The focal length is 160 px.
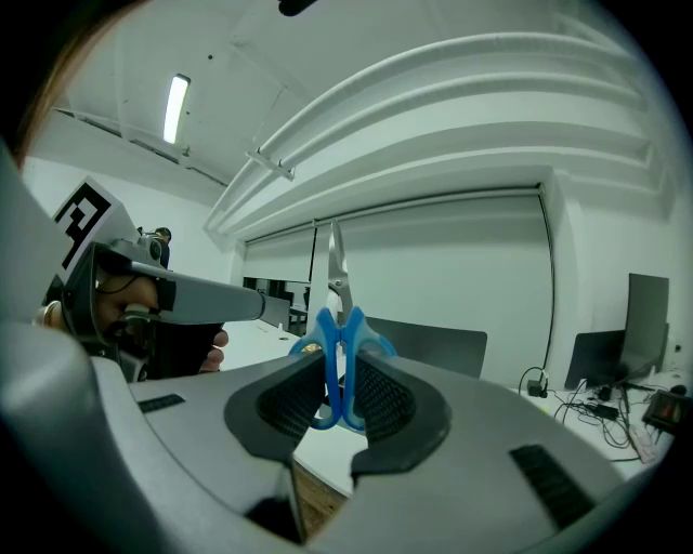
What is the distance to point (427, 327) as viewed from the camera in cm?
66.4

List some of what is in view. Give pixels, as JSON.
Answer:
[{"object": "scissors", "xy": [337, 356]}]

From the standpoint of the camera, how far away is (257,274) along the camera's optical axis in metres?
2.22

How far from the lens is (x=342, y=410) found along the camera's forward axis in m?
0.10

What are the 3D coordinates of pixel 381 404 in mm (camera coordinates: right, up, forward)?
(19, -69, 72)

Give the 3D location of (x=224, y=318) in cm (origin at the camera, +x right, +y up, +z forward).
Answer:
(-9.1, -3.4, 10.5)

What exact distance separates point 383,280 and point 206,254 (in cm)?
322.9

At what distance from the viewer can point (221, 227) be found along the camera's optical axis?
8.929ft

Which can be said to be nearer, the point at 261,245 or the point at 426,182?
the point at 426,182

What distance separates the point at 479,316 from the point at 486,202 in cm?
67.8

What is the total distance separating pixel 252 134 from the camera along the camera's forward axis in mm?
1784

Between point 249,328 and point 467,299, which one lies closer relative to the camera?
point 467,299

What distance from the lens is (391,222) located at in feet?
3.71

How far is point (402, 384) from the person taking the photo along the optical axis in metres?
0.06

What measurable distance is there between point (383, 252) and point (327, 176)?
770 millimetres

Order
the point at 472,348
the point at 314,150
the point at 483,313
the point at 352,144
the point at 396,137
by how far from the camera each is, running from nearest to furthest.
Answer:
the point at 472,348
the point at 483,313
the point at 396,137
the point at 314,150
the point at 352,144

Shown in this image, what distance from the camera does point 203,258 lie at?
2.46 meters

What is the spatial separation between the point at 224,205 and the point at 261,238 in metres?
0.71
